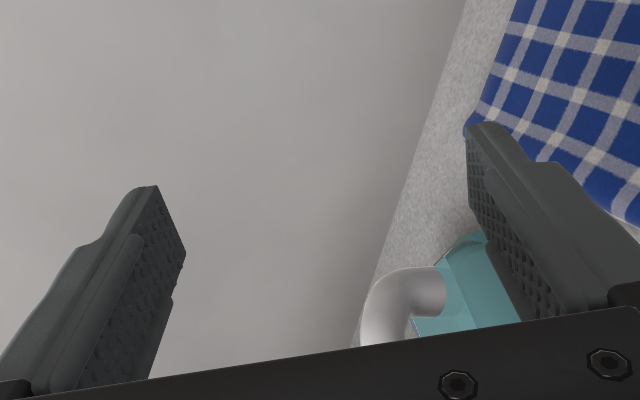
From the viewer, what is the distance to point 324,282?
2.092ft

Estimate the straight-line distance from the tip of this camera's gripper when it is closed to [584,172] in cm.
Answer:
24.3

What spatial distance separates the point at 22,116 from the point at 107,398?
17.24 inches

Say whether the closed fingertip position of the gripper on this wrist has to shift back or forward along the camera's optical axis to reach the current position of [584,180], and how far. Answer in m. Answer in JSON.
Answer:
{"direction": "forward", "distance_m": 0.164}

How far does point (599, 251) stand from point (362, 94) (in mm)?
474

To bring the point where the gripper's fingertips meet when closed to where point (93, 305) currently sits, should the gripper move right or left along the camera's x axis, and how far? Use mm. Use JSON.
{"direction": "left", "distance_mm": 48}

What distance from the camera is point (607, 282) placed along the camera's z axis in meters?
0.08

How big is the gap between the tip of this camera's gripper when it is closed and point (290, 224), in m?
0.43

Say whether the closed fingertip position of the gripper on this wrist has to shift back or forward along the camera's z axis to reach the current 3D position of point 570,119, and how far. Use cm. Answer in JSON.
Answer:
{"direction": "forward", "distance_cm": 18.9}

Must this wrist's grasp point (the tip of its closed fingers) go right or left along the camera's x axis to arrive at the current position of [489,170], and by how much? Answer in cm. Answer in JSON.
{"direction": "right", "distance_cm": 4.3}

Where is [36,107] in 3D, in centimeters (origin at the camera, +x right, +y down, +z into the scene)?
(-25.1, -8.2, 42.6)

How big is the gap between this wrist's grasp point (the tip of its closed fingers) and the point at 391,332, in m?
0.17

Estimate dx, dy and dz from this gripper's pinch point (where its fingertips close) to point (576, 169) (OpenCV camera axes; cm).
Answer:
(17.5, -1.9, 17.2)

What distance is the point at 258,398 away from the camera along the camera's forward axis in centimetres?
6.3

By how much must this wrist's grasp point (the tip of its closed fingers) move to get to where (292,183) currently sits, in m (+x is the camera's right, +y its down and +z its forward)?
(-0.030, -0.017, 0.403)

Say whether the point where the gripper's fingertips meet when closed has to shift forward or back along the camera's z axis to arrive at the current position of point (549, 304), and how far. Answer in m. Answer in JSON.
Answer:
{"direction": "back", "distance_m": 0.056}

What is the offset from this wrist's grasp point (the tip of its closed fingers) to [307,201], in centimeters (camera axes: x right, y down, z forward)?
(-1.4, 0.4, 42.1)

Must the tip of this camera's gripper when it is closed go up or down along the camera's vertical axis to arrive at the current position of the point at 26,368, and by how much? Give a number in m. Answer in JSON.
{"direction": "down", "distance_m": 0.033}

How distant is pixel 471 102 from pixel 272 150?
21.4cm

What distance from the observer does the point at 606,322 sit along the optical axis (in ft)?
0.20
